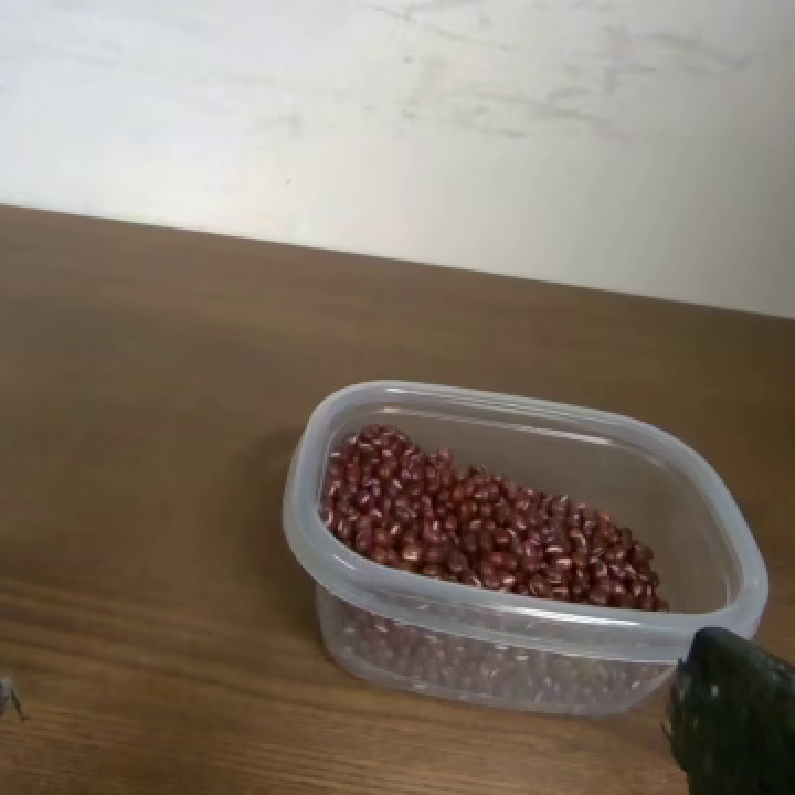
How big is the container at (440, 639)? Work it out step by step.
True size ≈ 15.4 cm
Edge pixels: (283, 519), (766, 588)
Size in pixels = √((766 - 283)² + (588 - 519)²) = 488 px
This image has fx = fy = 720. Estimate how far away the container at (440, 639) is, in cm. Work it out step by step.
Depth = focal length × true size / size in pixels = 720 × 15.4 / 488 = 22.7 cm
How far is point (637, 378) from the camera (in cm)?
48.1
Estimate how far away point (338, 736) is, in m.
0.248
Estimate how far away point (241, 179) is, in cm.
59.0
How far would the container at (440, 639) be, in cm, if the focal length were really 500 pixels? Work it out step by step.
Depth = focal length × true size / size in pixels = 500 × 15.4 / 488 = 15.8 cm
